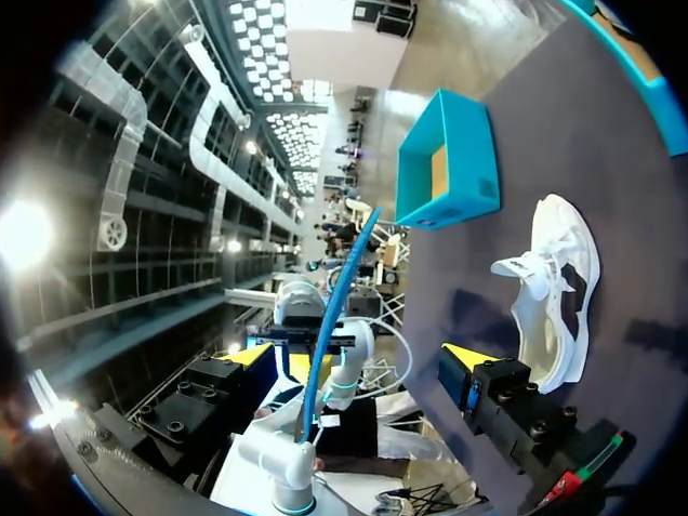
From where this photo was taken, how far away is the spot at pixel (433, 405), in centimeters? 57.1 cm
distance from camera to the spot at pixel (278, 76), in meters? 4.711 m
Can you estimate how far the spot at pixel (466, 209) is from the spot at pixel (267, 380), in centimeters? 50.9 cm
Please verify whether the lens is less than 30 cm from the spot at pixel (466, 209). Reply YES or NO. NO
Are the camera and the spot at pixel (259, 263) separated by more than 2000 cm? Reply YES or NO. NO
